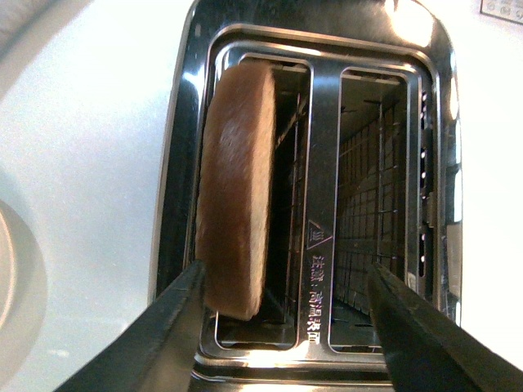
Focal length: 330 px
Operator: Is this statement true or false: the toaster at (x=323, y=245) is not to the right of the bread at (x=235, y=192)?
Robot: false
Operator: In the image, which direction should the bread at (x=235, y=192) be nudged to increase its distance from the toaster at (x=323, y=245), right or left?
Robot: left
